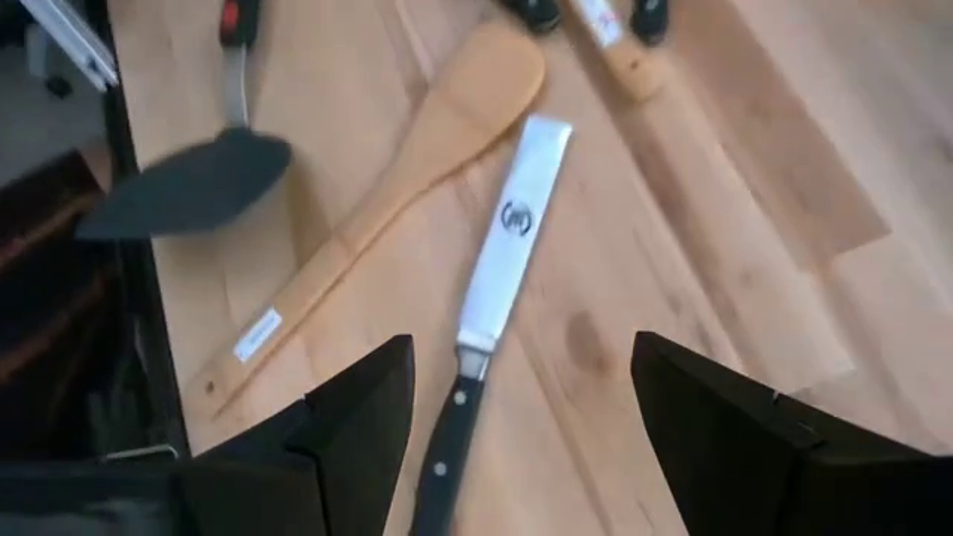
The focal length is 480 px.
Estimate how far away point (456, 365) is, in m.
0.27
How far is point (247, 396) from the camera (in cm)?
29.6
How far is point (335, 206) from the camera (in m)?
0.31
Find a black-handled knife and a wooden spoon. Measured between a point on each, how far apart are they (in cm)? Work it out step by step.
Black-handled knife: pixel (495, 282), depth ≈ 26.1 cm
Wooden spoon: pixel (484, 88), depth ≈ 29.6 cm
Difference across the image ≈ 11.8 cm
Depth difference = 29.6 - 26.1 = 3.5 cm
Straight-line distance = √(difference across the image² + depth difference²) = √(11.8² + 3.5²) = 12.3 cm
